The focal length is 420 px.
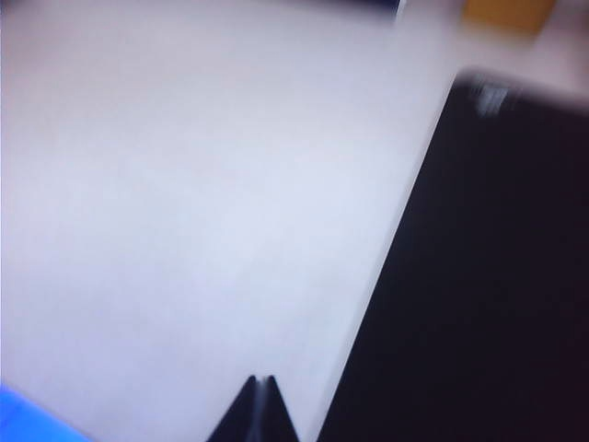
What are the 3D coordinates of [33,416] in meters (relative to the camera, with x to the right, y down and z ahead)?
(-0.088, 0.065, 0.138)

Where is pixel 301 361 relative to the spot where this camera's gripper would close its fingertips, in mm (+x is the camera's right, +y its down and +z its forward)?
(9, 15, 60)

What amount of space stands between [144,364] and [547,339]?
0.497 feet

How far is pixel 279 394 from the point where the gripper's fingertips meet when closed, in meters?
0.058

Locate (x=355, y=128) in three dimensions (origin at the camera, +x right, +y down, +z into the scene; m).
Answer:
(0.032, -0.052, 0.240)

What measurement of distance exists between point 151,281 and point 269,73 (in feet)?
0.521

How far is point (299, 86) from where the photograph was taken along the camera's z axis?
262 millimetres

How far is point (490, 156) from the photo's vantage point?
225 mm

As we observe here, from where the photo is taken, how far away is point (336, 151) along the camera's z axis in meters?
0.227

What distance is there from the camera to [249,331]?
0.530 ft

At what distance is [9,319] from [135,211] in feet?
0.212

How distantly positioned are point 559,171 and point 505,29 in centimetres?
14.7

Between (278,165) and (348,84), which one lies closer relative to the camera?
(278,165)

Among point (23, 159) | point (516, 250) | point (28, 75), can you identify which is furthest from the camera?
point (28, 75)

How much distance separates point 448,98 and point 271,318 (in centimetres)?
17.8

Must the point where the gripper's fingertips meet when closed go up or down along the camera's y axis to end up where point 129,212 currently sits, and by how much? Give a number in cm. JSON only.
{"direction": "up", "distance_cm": 4.1}

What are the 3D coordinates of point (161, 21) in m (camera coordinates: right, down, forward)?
(-0.099, -0.141, 0.300)

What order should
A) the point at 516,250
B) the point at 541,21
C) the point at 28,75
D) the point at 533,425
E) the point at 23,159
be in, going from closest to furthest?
the point at 533,425, the point at 516,250, the point at 23,159, the point at 28,75, the point at 541,21

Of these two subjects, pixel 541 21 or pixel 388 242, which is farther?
pixel 541 21

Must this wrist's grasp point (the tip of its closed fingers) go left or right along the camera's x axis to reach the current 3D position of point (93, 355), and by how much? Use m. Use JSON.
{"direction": "left", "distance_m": 0.066}

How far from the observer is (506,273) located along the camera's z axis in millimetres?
179

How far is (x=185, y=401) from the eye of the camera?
145mm

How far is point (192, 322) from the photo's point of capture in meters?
0.163

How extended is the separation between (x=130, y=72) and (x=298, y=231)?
0.517 ft

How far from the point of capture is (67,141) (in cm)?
22.0

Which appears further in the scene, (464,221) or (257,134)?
(257,134)

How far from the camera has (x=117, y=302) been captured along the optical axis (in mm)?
166
